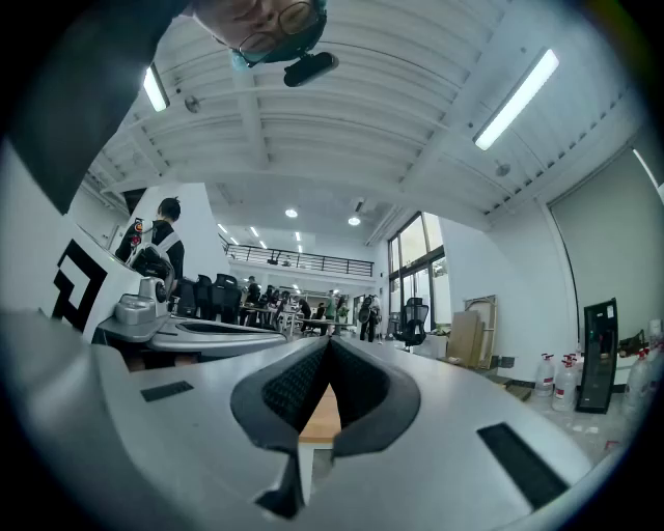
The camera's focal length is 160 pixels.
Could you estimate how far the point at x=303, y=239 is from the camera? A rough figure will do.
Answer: Approx. 685 cm
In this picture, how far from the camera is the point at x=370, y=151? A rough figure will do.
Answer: Approx. 160 cm
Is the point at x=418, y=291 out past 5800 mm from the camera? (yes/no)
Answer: No
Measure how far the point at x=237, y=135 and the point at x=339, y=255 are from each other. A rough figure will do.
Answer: Approx. 592 cm
